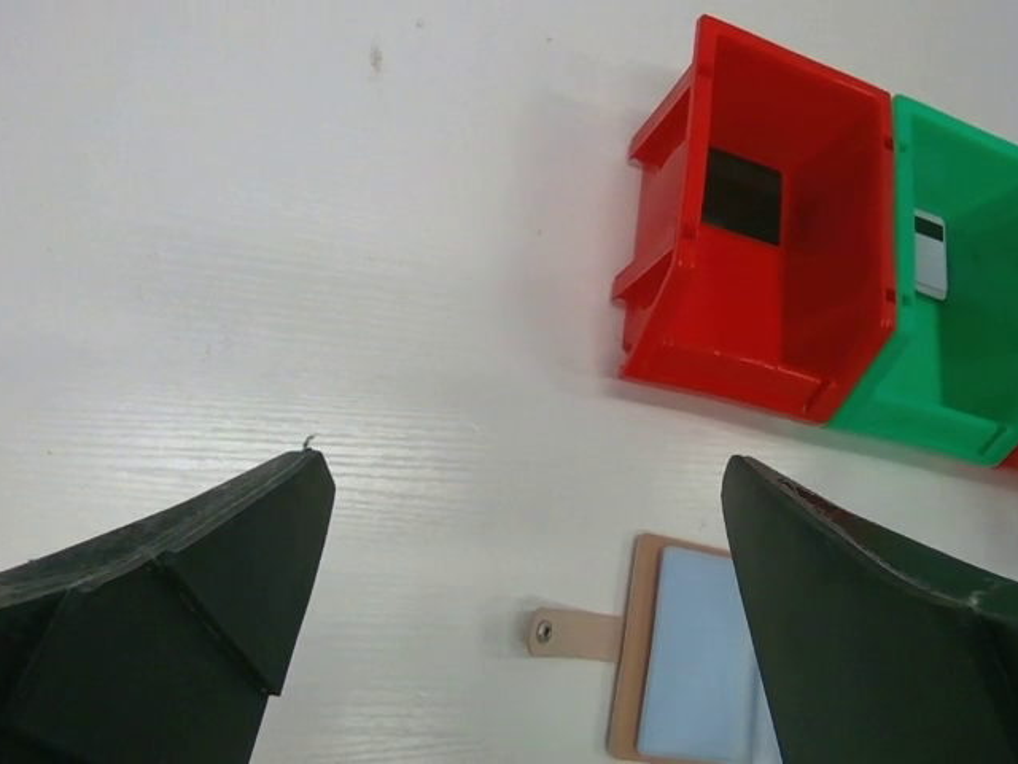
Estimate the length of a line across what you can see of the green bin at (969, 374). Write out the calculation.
True size ≈ 18.2 cm
Edges: (943, 452), (1004, 140)
Size in pixels = √((1004 - 943)² + (452 - 140)²) = 318 px
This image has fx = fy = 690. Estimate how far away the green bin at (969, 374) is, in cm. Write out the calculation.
Distance = focal length × true size / size in pixels = 690 × 18.2 / 318 = 39.5 cm
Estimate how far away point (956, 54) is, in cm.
51.7
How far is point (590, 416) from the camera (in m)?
0.35
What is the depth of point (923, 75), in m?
0.50
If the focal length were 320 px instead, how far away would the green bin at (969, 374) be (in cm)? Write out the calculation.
Distance = focal length × true size / size in pixels = 320 × 18.2 / 318 = 18.3 cm
